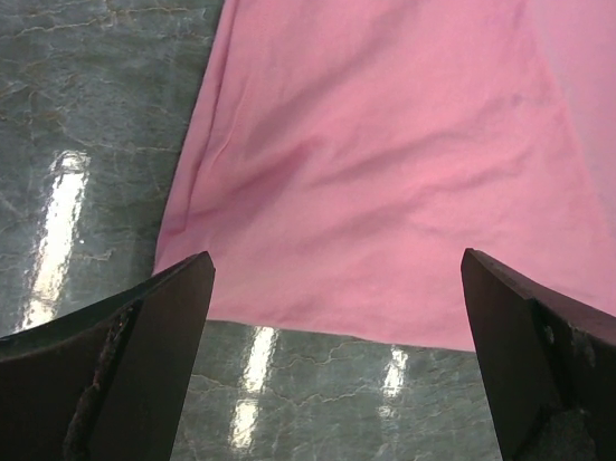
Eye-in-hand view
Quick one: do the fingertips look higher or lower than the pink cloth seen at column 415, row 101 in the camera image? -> lower
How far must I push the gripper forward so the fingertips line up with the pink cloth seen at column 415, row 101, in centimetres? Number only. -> 15.1
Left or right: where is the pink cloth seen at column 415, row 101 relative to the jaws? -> right
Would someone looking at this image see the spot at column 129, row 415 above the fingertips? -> no
